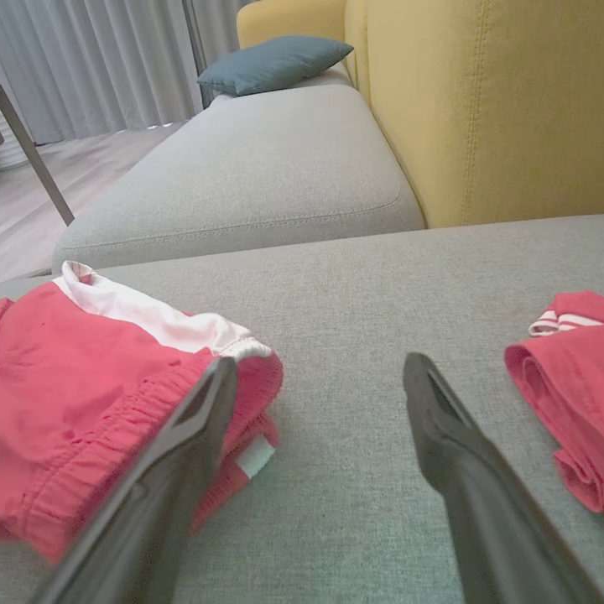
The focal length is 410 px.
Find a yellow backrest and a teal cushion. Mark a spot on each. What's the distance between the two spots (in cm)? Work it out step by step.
Yellow backrest: pixel (554, 101), depth ≈ 40.5 cm
Teal cushion: pixel (270, 65), depth ≈ 143.3 cm
Offset in the image plane ≈ 81.4 cm
Depth offset = 143.3 - 40.5 = 102.8 cm
Straight-line distance = √(offset in the image plane² + depth offset²) = √(81.4² + 102.8²) = 131.1 cm
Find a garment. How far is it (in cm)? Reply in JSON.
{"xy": [21, 422], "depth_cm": 17.6}
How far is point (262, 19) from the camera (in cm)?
231.7
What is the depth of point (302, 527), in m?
0.166
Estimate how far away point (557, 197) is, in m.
0.461
